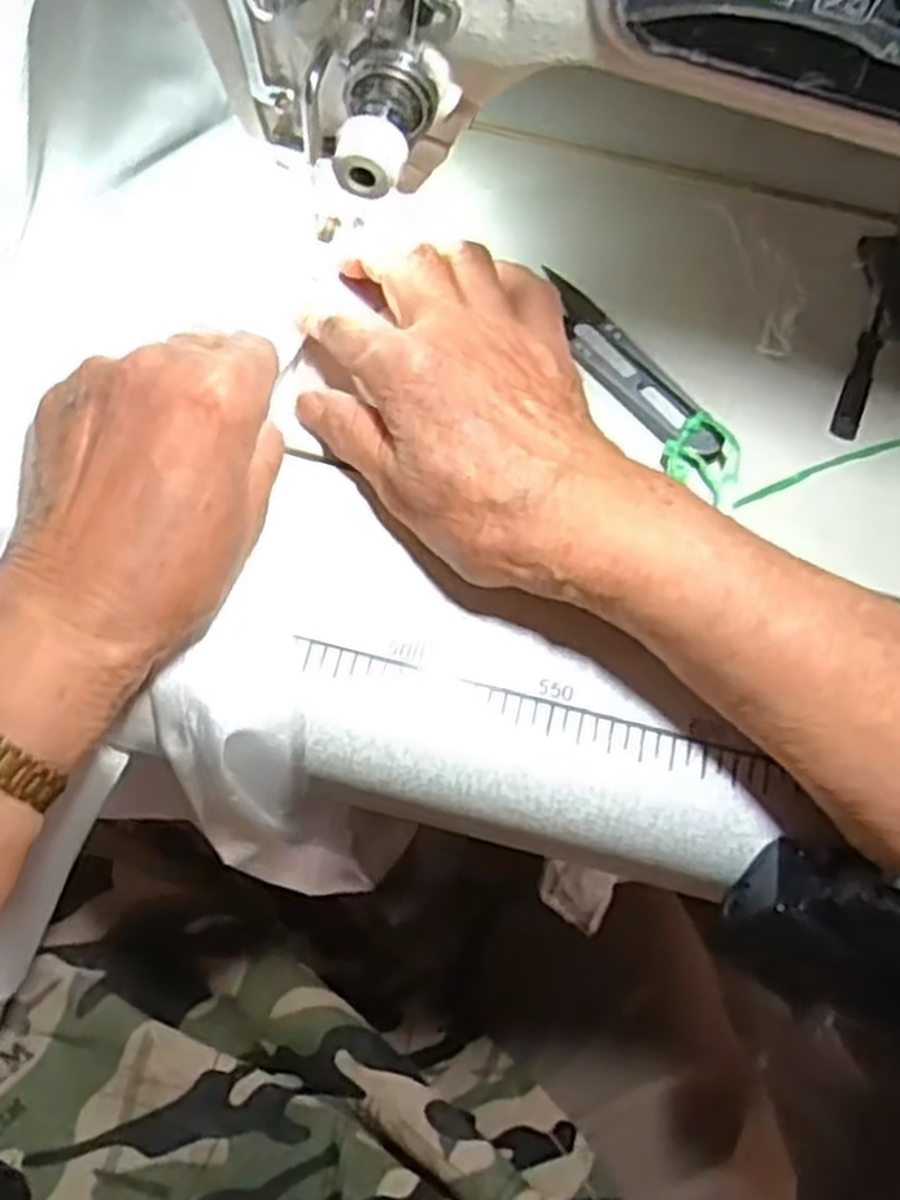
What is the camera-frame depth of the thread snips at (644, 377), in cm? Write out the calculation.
Edge pixels: (543, 270), (722, 446)
Physical size across the line of sight ≈ 9.3 cm
Apparent size = √((722 - 543)² + (446 - 270)²) = 251 px
Focal length ≈ 950 px
Depth = focal length × physical size / apparent size = 950 × 9.3 / 251 = 35.2 cm
